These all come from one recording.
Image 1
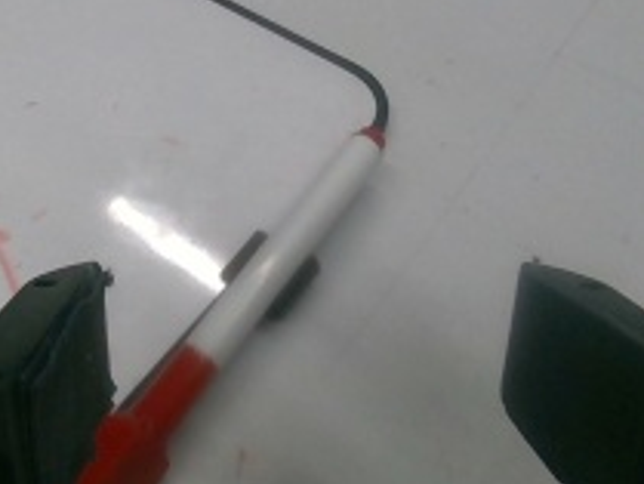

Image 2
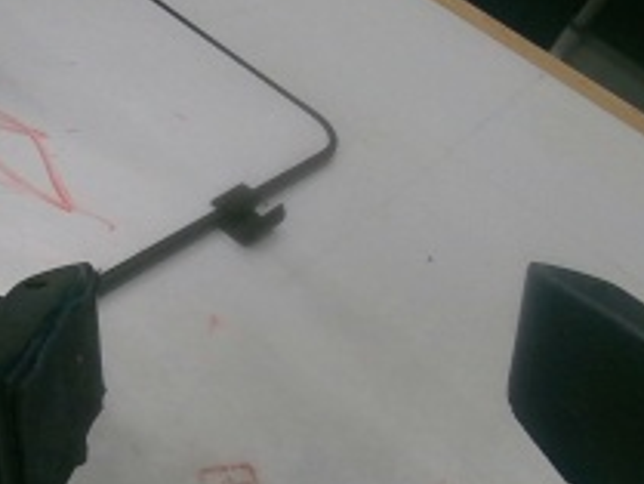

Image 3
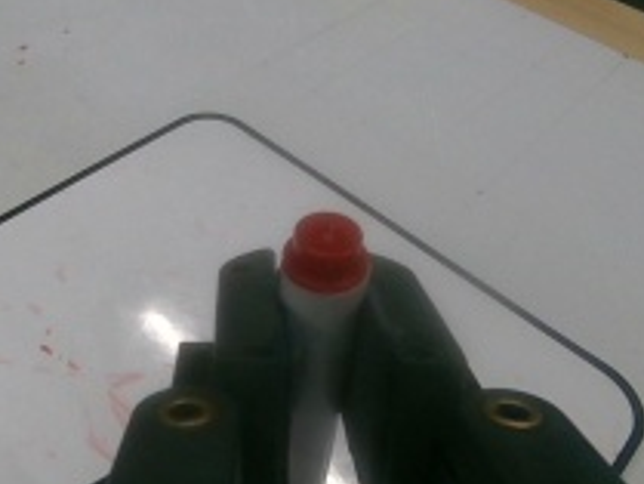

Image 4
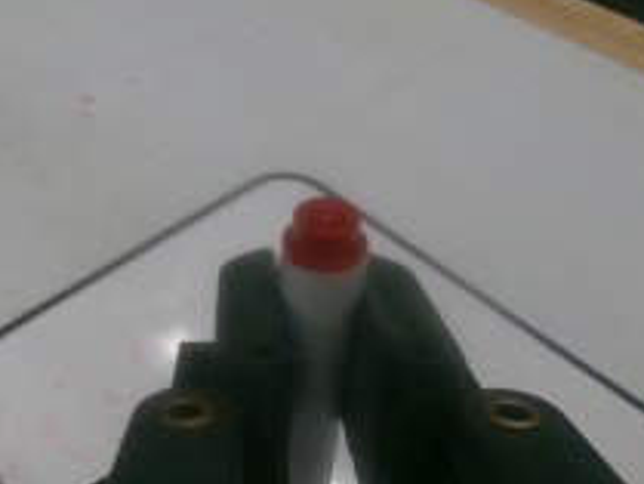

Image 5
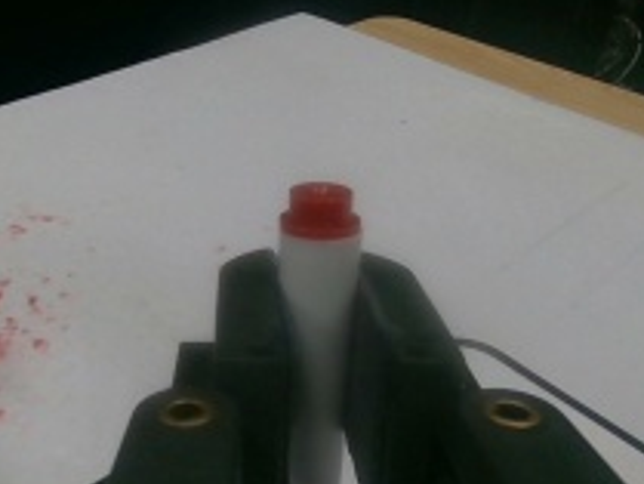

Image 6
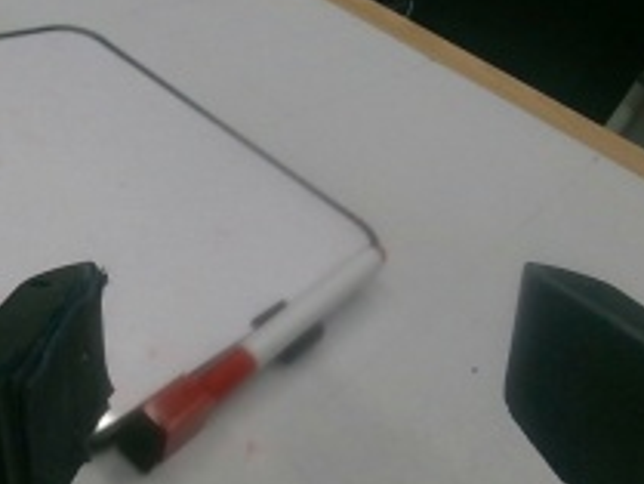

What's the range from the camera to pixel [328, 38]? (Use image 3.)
~350 millimeters
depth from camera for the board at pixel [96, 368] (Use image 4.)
~197 millimeters
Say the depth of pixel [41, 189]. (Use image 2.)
~188 millimeters
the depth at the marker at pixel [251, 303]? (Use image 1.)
~154 millimeters
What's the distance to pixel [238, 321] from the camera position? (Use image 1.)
~152 millimeters
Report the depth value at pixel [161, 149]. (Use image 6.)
~278 millimeters
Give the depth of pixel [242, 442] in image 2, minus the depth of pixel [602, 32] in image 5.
-1647 millimeters
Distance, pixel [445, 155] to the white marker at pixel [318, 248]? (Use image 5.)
~270 millimeters
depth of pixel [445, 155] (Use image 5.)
~349 millimeters
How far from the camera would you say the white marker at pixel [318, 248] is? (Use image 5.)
~89 millimeters
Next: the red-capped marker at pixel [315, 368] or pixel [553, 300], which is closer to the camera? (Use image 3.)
the red-capped marker at pixel [315, 368]
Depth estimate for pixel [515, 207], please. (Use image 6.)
~336 millimeters
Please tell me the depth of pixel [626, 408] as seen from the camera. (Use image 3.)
~218 millimeters
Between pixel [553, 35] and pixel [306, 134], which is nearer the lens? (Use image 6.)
pixel [306, 134]
